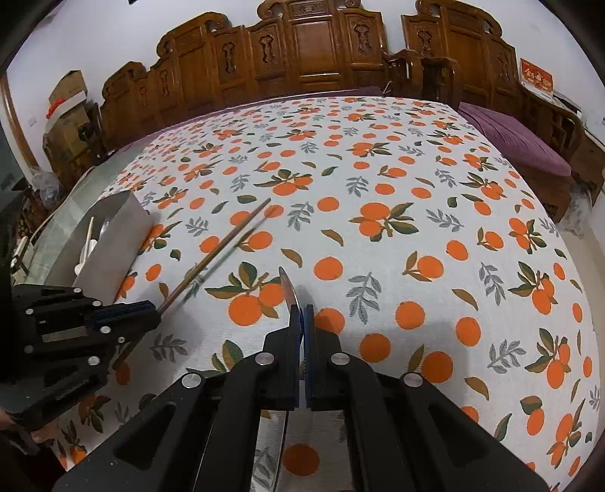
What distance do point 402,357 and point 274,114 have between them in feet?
1.651

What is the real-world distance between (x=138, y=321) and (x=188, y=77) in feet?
4.881

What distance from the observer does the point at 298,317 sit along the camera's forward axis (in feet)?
0.363

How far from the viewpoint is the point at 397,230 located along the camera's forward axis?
0.184 meters

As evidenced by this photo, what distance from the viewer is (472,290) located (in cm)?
13.8

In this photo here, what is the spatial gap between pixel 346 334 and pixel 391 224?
0.343ft

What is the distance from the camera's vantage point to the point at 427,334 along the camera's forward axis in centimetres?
12.8

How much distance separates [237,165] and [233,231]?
14.2 cm

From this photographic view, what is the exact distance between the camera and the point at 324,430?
104 mm

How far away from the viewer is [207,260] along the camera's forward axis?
0.191m

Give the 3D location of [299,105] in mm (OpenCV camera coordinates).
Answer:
(-3, -348, 460)

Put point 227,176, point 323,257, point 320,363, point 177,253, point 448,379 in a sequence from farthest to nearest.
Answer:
point 227,176 → point 177,253 → point 323,257 → point 448,379 → point 320,363

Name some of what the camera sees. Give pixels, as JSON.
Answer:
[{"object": "metal spoon", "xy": [288, 291]}, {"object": "purple cushioned bench", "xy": [518, 140]}]

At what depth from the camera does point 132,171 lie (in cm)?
42.7

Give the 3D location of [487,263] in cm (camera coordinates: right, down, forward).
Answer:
(15.5, 0.7, 14.8)

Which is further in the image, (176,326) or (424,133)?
(424,133)

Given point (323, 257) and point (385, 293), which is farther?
point (323, 257)

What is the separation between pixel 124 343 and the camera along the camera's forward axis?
0.115 metres
